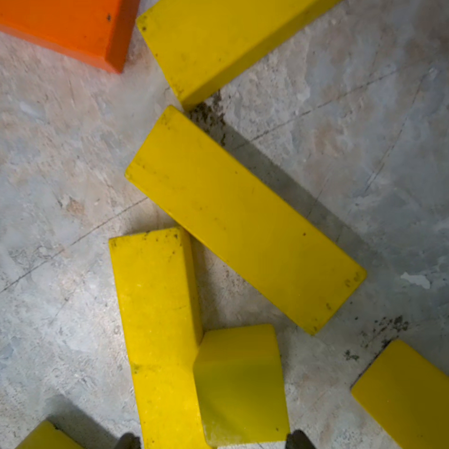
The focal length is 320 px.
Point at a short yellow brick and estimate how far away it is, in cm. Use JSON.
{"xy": [236, 366], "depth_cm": 10.9}
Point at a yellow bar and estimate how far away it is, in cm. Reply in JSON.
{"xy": [183, 169], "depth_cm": 11.3}
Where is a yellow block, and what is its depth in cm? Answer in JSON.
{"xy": [430, 415], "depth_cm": 11.3}
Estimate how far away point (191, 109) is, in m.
0.122
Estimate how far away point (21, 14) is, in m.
0.113
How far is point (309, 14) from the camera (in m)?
0.108
